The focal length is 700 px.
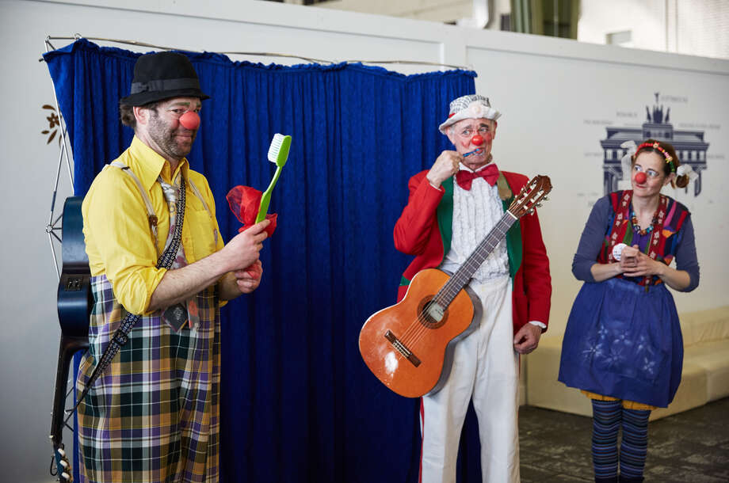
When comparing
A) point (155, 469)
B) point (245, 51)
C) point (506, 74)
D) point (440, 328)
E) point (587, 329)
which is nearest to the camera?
point (155, 469)

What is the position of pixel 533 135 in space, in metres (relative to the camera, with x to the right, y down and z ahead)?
(1.26, -0.79, 5.24)

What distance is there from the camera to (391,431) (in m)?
3.39

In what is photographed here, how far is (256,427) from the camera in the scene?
315 centimetres

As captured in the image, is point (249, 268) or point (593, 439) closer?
point (249, 268)

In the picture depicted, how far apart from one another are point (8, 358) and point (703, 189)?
5676 mm

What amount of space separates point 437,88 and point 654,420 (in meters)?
2.89

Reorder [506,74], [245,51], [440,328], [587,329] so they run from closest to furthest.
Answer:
[440,328]
[587,329]
[245,51]
[506,74]

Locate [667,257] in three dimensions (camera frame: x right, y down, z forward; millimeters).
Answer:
(1335, 72, 3094)

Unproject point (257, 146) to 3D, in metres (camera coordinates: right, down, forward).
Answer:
(-0.48, -0.43, 3.15)

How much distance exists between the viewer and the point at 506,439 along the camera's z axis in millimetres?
2676

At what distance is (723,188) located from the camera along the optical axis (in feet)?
21.3

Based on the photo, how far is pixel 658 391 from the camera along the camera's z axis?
301cm

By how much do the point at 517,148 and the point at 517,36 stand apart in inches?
31.9

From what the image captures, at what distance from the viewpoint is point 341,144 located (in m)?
3.32

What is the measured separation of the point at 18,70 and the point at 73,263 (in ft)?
4.99

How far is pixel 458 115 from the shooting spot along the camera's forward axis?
8.80ft

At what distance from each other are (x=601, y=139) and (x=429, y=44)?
1.97 meters

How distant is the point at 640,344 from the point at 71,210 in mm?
2348

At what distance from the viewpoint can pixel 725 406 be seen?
5113 millimetres

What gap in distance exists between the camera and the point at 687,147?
6246 mm

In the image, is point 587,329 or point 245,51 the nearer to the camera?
point 587,329

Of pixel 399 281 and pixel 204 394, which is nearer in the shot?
pixel 204 394
